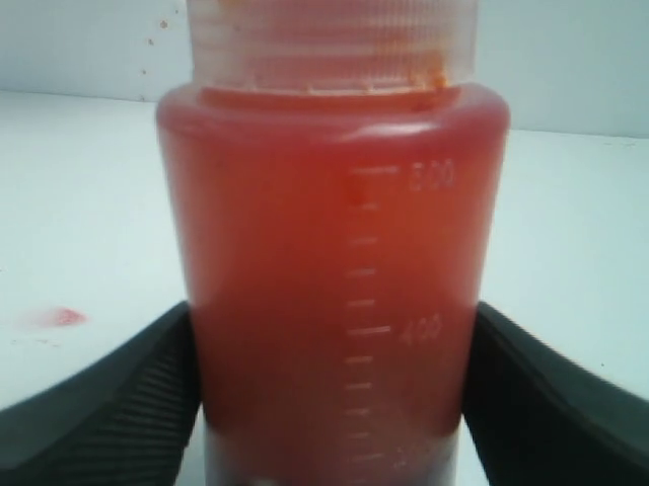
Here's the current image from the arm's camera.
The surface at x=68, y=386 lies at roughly 8 cm from the camera.
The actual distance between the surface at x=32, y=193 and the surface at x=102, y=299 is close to 15 cm.
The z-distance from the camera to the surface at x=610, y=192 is 37 cm.
